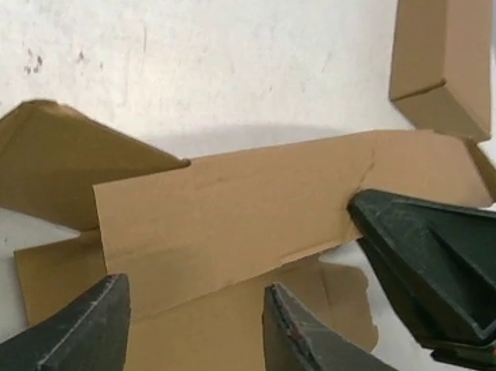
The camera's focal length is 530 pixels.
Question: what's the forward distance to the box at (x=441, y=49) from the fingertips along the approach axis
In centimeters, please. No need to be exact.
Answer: 33

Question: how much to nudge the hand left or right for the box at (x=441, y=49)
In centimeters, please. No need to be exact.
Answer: right: 20

